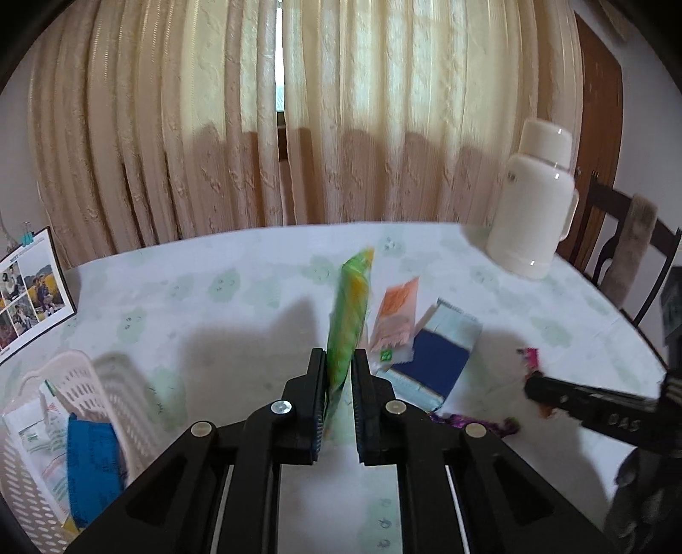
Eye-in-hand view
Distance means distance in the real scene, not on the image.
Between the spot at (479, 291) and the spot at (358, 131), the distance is 669 millimetres.
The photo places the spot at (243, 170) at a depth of 663 millimetres.
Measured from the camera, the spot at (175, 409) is 173 millimetres away.
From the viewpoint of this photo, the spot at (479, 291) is 312 millimetres away.
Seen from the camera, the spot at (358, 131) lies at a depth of 730 millimetres.
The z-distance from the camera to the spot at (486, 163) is 814 millimetres.
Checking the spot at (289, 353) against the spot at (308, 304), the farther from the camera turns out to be the spot at (308, 304).
